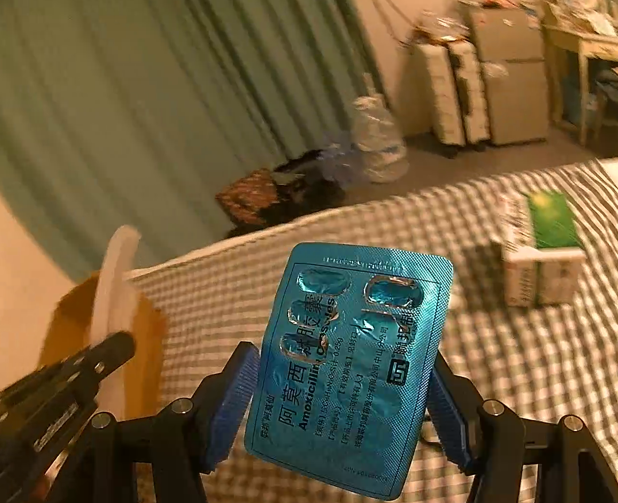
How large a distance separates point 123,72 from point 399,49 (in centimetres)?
147.7

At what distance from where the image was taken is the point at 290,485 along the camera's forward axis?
22.7cm

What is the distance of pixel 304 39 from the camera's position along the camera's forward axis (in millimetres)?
1507

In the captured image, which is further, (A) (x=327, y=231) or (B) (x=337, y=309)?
(A) (x=327, y=231)

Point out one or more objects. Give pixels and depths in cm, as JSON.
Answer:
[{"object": "blue amoxicillin blister pack", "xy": [353, 361], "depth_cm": 9.8}]

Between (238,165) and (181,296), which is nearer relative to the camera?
(181,296)

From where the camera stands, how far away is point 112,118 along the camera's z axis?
872 millimetres

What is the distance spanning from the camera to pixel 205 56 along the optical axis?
1484mm

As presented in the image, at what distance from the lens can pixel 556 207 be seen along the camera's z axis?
21.2cm

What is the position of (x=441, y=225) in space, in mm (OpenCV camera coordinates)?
(169, -36, 355)

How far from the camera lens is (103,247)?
32.42 inches

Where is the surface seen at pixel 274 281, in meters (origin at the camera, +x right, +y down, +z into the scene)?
(-0.049, 0.042, 0.418)

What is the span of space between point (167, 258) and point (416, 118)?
1634 millimetres

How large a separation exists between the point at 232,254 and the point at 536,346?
446 millimetres

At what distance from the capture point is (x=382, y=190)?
1479 mm

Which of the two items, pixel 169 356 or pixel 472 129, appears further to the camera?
pixel 472 129

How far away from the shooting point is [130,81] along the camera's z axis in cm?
96.7

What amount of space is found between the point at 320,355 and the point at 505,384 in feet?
0.685
